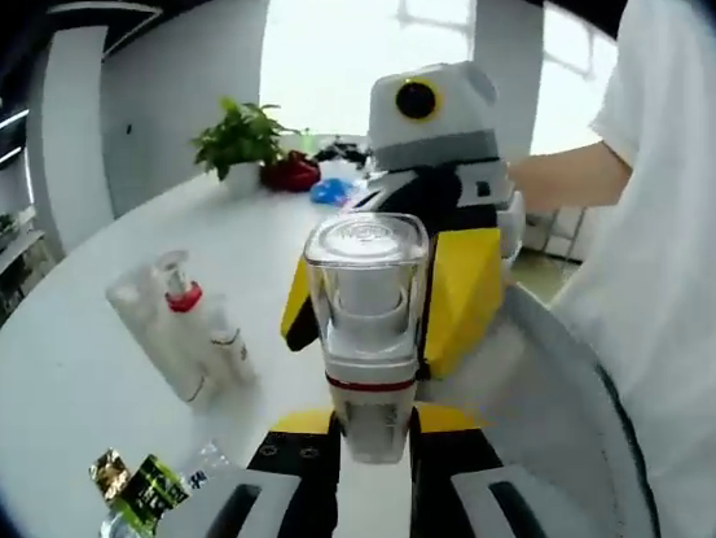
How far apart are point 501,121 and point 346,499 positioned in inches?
94.59

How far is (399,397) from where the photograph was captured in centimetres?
7.1

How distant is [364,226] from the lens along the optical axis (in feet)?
0.224

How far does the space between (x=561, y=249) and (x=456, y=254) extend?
2.907 metres

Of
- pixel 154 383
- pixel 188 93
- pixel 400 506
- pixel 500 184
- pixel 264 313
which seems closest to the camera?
pixel 500 184

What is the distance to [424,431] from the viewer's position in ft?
0.258

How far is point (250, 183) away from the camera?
0.907m

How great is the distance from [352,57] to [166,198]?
1.722 metres

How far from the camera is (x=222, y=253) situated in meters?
0.563

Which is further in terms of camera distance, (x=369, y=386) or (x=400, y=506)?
(x=400, y=506)

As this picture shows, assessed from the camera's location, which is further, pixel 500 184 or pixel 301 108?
pixel 301 108

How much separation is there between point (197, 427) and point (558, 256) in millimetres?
2986

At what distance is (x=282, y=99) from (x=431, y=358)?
2430 mm

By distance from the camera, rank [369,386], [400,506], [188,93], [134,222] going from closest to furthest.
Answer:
[369,386] < [400,506] < [134,222] < [188,93]

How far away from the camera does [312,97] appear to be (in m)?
1.901

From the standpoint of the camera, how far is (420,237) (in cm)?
6.3

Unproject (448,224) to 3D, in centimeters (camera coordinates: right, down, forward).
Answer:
(3.4, -1.7, 9.8)

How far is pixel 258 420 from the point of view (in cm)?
25.3

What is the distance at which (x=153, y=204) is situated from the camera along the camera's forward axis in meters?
0.936

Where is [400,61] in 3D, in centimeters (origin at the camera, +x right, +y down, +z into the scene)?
(31.6, -163.8, 168.4)

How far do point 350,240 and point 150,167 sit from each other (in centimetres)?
323.5

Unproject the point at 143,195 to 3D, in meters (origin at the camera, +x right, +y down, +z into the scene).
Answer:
(-2.416, -0.884, 2.303)

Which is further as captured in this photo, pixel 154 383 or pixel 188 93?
pixel 188 93
